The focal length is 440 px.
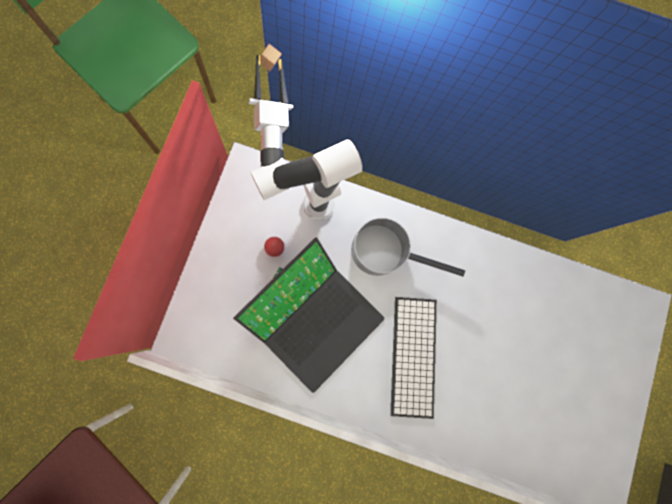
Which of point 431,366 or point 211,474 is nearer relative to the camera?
point 431,366

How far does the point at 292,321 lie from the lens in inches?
53.12

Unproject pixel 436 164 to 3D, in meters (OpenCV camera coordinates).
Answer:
(0.419, -0.366, 1.876)

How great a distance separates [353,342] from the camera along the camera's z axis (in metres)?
1.359

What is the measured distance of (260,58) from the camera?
1.098 metres

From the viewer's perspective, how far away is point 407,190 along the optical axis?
2216 mm

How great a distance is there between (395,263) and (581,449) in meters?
0.791

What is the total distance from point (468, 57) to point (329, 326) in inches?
33.45

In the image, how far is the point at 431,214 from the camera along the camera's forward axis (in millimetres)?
1458

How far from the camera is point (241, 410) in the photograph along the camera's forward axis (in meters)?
1.980

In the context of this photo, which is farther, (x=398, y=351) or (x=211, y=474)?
(x=211, y=474)

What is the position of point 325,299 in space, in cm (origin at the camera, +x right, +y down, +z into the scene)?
(-3.3, 14.7, 136.9)

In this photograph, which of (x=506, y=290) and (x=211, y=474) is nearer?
(x=506, y=290)

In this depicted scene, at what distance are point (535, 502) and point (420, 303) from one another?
603 mm

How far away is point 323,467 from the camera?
197.8 centimetres

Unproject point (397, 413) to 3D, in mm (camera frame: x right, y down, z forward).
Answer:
(183, 483, 1334)

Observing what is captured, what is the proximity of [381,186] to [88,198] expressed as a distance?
56.10 inches

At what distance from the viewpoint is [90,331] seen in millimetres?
1004

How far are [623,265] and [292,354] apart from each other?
1.817 metres

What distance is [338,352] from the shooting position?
1350 mm

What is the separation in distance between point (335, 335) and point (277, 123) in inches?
25.71
